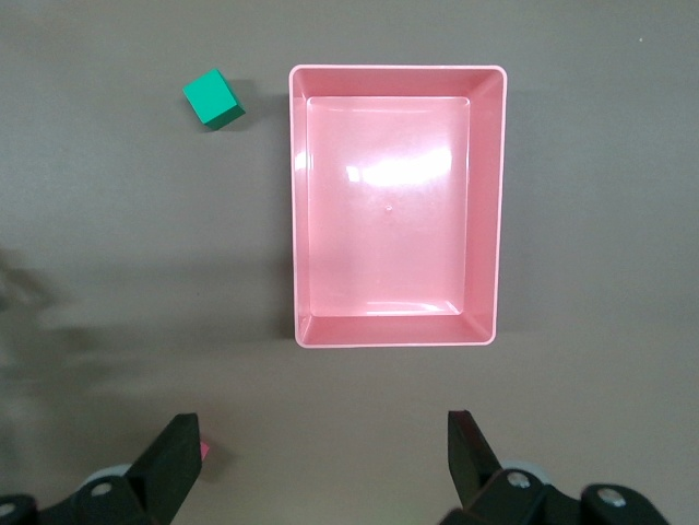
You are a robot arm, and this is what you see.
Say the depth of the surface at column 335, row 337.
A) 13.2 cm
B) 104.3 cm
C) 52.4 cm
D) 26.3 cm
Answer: C
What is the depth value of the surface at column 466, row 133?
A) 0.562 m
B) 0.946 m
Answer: A
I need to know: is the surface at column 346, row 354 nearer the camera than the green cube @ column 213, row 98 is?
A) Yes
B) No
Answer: B
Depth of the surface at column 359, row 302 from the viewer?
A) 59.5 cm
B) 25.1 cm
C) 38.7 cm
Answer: A
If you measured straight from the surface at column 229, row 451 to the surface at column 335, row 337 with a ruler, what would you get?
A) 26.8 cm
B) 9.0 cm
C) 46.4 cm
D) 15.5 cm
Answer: A
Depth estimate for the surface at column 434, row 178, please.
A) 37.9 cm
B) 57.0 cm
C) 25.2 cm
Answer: B
